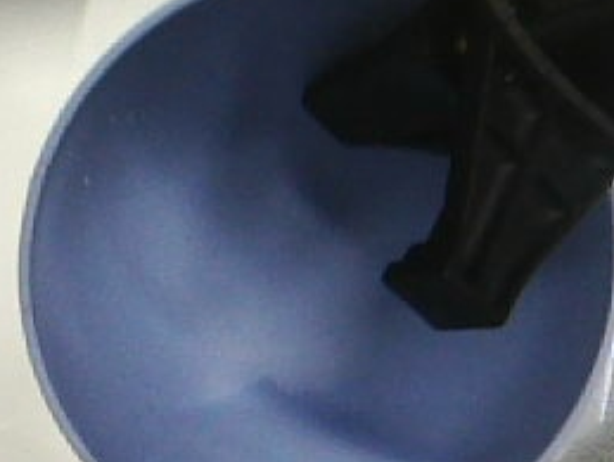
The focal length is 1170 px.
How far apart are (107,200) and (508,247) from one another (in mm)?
114

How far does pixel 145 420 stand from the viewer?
30.6 centimetres

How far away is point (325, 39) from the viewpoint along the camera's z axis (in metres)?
0.317

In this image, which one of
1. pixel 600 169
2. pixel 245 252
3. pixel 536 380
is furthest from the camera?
pixel 245 252

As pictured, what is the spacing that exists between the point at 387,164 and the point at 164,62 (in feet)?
0.242

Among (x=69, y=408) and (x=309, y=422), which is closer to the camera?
(x=69, y=408)

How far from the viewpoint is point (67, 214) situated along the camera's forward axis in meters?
0.300

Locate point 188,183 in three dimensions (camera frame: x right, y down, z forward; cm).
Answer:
(-3.4, -1.3, 33.2)

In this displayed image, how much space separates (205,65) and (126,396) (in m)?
0.091

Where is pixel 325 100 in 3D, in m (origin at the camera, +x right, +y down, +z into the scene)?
(0.005, -0.036, 0.329)

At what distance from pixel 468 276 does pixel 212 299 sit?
0.340 feet

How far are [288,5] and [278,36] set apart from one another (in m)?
0.011

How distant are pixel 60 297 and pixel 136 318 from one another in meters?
0.033

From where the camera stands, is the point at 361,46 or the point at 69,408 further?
the point at 361,46

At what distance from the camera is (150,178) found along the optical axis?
12.76 inches

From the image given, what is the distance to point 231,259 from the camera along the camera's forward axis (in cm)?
34.1

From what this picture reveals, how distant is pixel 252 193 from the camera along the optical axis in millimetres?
341

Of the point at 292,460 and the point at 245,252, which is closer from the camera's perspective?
the point at 292,460

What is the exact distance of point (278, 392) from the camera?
338 mm

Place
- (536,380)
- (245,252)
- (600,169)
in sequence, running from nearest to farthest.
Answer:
(600,169) < (536,380) < (245,252)

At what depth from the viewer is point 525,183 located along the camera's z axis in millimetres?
260

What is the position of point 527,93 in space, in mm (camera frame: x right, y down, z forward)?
(48, -30, 261)

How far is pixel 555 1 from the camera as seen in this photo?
25.6 centimetres
